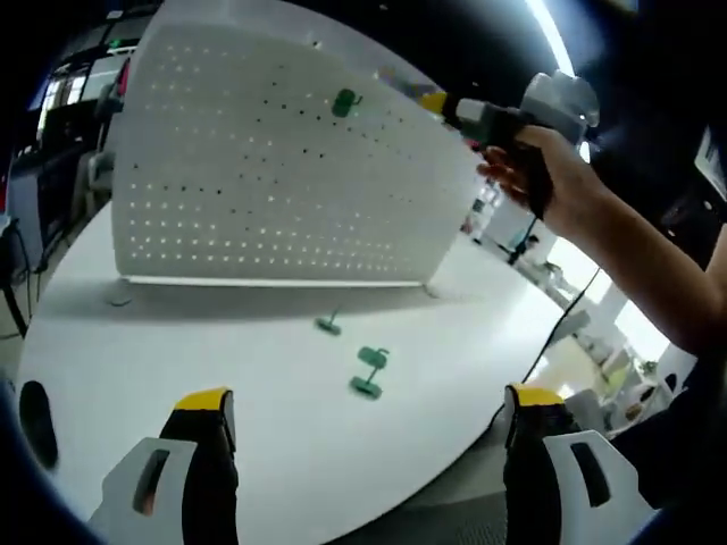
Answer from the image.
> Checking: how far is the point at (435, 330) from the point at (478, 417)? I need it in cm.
Just about 21.4 cm.
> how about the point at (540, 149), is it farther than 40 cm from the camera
No
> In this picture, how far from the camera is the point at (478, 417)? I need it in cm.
Approximately 31.6 cm.
